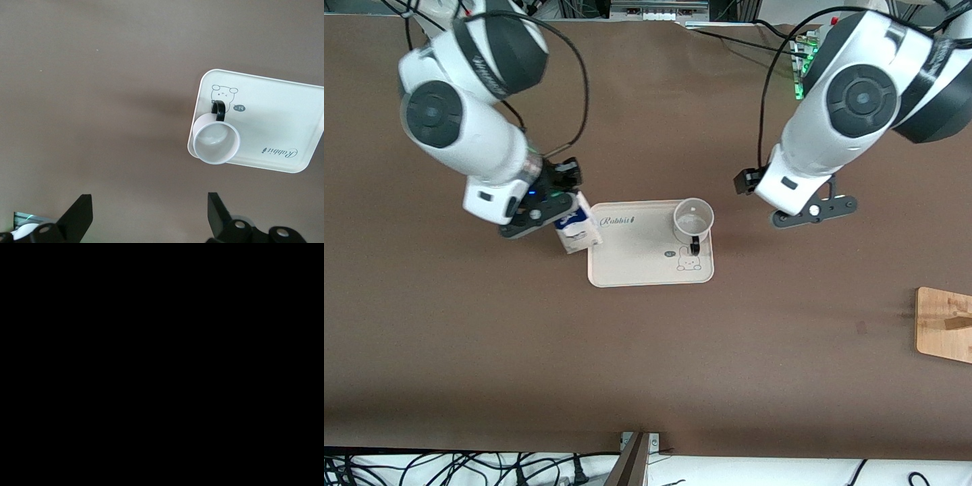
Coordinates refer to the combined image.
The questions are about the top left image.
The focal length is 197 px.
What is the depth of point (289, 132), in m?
0.470
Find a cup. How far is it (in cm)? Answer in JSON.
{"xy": [217, 144], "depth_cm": 48.2}
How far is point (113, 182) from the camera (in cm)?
54.2
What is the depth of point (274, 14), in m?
0.393
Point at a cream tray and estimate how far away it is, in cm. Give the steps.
Pixel: (273, 116)
Endpoints: (250, 166), (266, 77)
Size in pixels = √((266 − 250)² + (166 − 77)²) = 90 px
Real size ≈ 22.3 cm
Depth = focal length × real size / size in pixels = 197 × 22.3 / 90 = 48.8 cm
